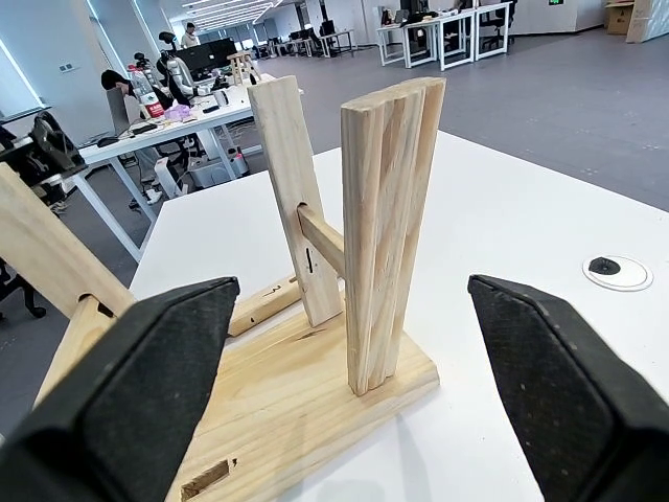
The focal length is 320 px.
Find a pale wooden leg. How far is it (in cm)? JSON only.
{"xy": [275, 99], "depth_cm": 18.7}
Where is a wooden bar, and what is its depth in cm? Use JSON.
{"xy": [328, 241], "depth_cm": 19.3}
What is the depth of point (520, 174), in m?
0.533
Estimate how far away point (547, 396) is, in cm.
6.4
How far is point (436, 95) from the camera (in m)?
0.113
